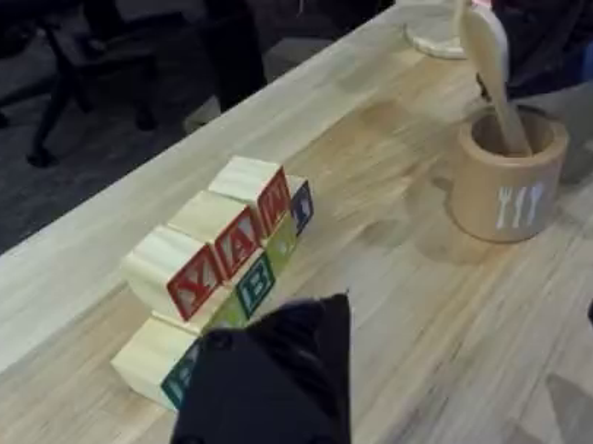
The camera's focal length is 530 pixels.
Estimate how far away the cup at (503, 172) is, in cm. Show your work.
Real size ≈ 5.7 cm
Endpoints: (455, 163), (557, 183)
Size in pixels = √((557 − 455)² + (183 − 163)²) = 104 px
Depth = focal length × real size / size in pixels = 530 × 5.7 / 104 = 29.0 cm
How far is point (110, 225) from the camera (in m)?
0.356
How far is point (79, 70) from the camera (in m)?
2.223
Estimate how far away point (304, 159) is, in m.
0.387
